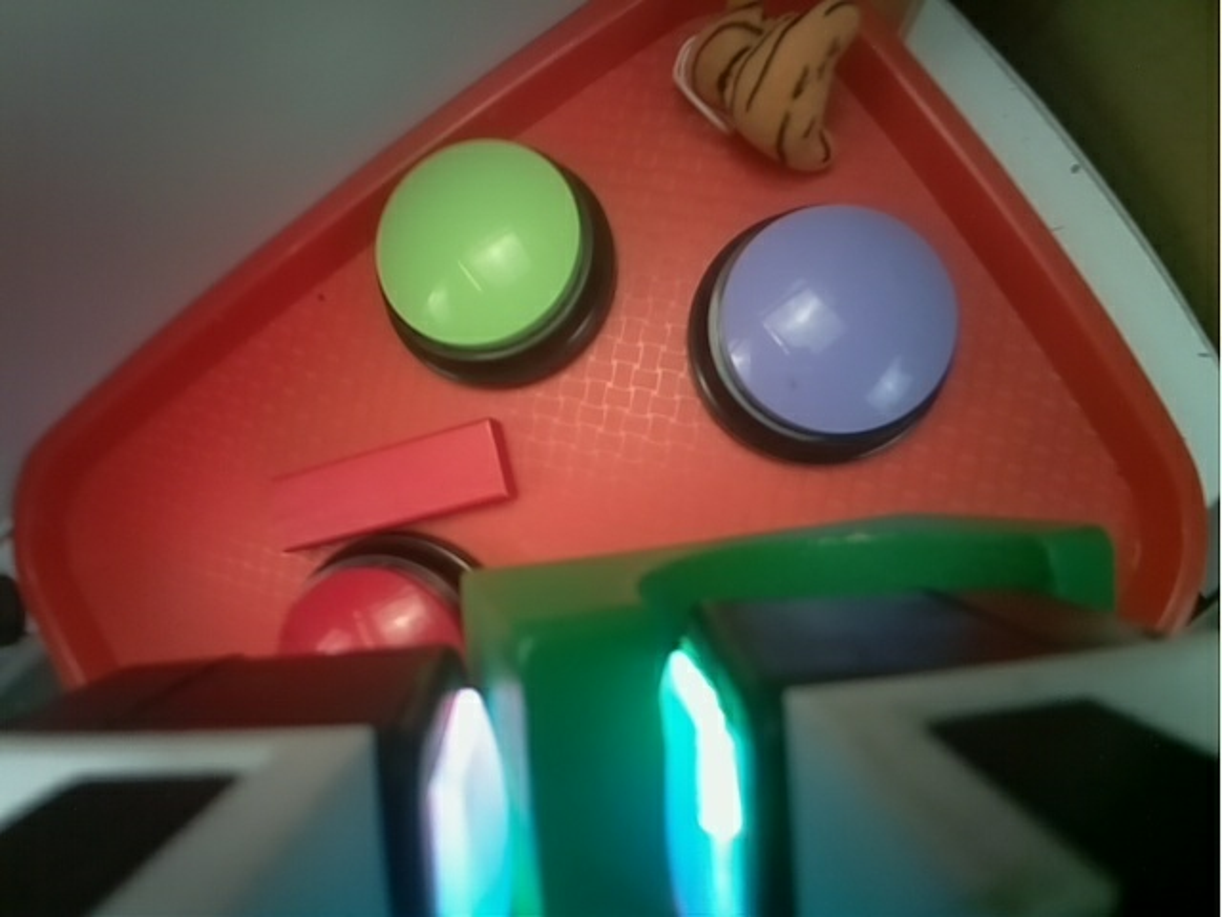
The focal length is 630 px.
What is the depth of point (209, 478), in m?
0.258
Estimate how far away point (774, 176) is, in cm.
23.3
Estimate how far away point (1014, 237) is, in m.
0.209
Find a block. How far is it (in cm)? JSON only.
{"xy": [396, 486], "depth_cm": 23.2}
